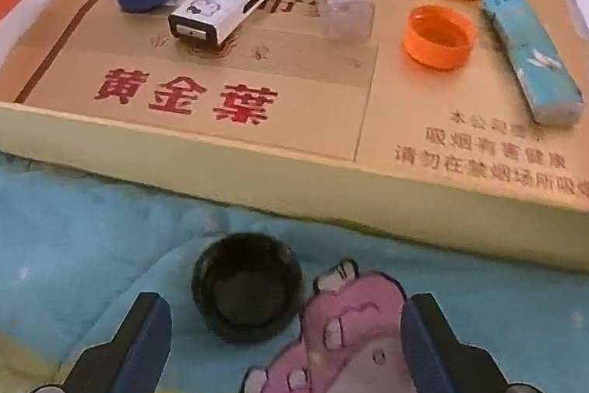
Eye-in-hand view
Sliding the light blue pack straight sideways out of the frame, which way is the longer trip, right or left?

left

After mirroring the image top-to-bottom, is the light blue pack on the right or left side?

right

